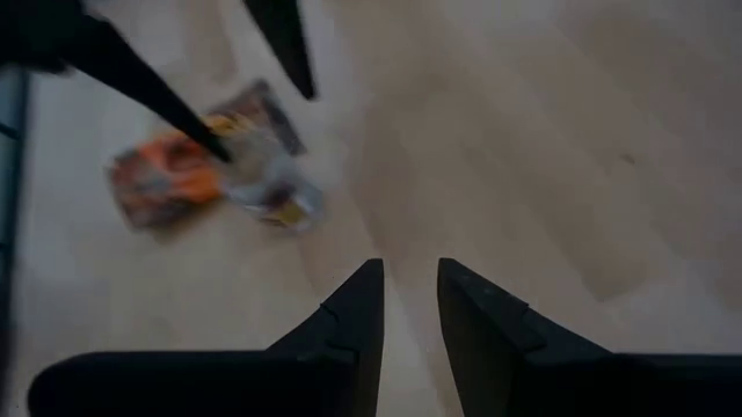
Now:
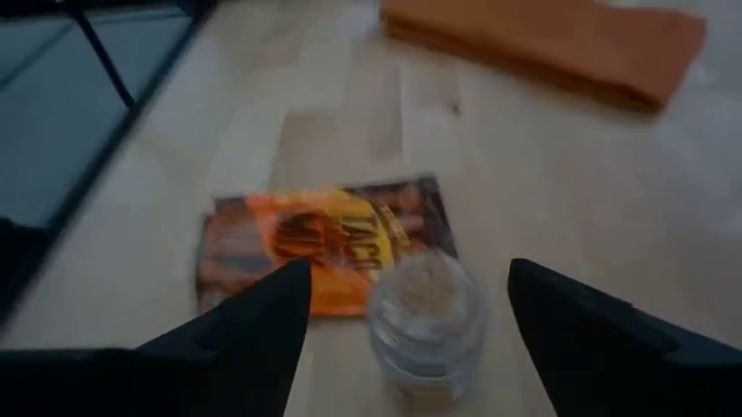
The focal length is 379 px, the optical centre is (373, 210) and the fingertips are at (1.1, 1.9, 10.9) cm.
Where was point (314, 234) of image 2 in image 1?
[193, 150]
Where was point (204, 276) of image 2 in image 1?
[130, 204]
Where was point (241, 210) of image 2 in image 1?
[136, 156]
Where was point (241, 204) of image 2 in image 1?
[134, 152]
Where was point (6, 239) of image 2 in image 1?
out of view
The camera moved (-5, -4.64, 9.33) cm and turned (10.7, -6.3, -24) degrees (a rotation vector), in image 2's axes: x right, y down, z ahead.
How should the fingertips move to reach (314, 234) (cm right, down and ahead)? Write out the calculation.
Same point in image 1: (193, 150)
Lens distortion: small
Corrected for the turn = (193, 150) rotated by (-10.7, 6.3, 24) degrees = (267, 165)
Disparity in y = 165 − 234 = -69 px
Pixels from centre = 165 − 210 = -45 px
Depth = (focal length × move down − pixels from centre × move ahead) ÷ disparity = (379 × (-4.64) − (-45) × 9.33) ÷ (-69) = (-1758.56 − (-419.85)) ÷ (-69) = -1338.71 ÷ (-69) = 19.4 cm
Right of the camera = (x − centre x) × depth ÷ focal length = (314 − 373) × 19.4 ÷ 379 = -3.0 cm
Down from the camera = (y − centre y) × depth ÷ focal length = (234 − 210) × 19.4 ÷ 379 = 1.2 cm
Offset = (right, down, depth) − fingertips = (-3.0, 1.2, 19.4) − (1.1, 1.9, 10.9) = (-4.1, -0.7, 8.5) cm
Would closing now pinch that exact spot? no
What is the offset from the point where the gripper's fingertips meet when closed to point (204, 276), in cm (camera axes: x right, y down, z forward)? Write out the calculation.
Same point in image 1: (130, 204)
Lens distortion: small
Corrected for the turn = (130, 204) rotated by (-10.7, 6.3, 24) degrees = (193, 187)
Disparity in y = 187 − 276 = -89 px
Pixels from centre = 187 − 210 = -23 px
Depth = (focal length × move down − pixels from centre × move ahead) ÷ disparity = (379 × (-4.64) − (-23) × 9.33) ÷ (-89) = (-1758.56 − (-214.59)) ÷ (-89) = -1543.97 ÷ (-89) = 17.3 cm
Right of the camera = (x − centre x) × depth ÷ focal length = (204 − 373) × 17.3 ÷ 379 = -7.7 cm
Down from the camera = (y − centre y) × depth ÷ focal length = (276 − 210) × 17.3 ÷ 379 = 3.0 cm
Offset = (right, down, depth) − fingertips = (-7.7, 3.0, 17.3) − (1.1, 1.9, 10.9) = (-8.8, 1.1, 6.4) cm
Would closing now pinch that exact spot? no
